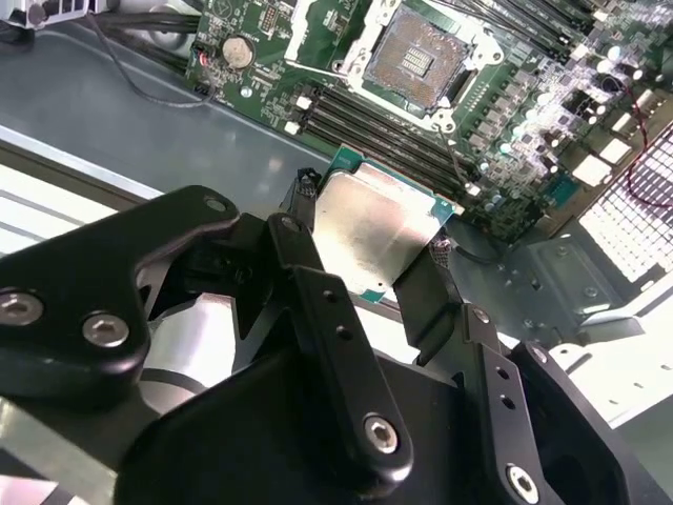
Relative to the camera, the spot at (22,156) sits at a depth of 6.9 in.
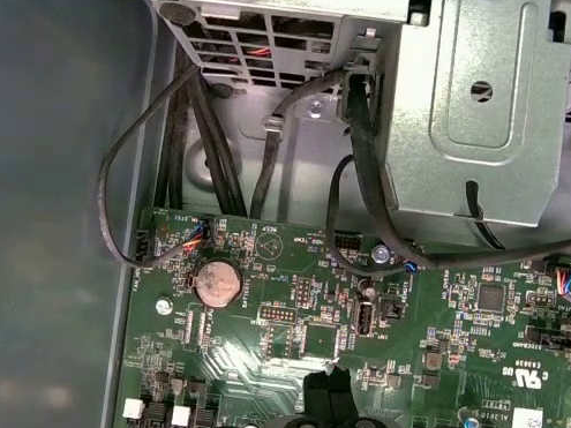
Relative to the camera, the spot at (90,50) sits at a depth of 5.9 in.
